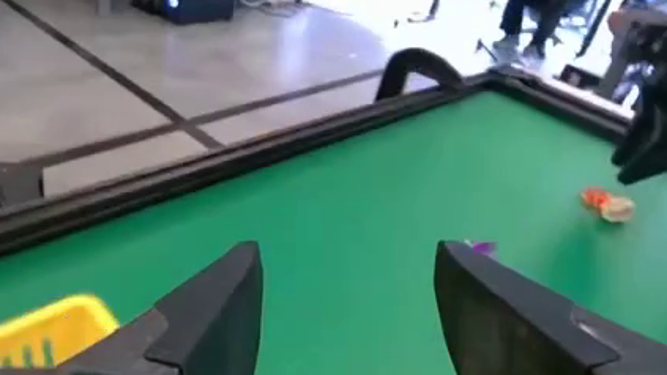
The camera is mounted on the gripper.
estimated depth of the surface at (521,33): 353 centimetres
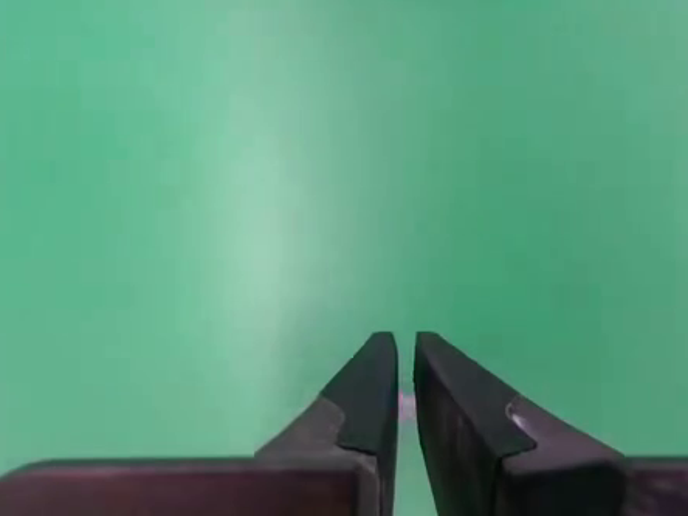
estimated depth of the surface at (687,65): 14 centimetres
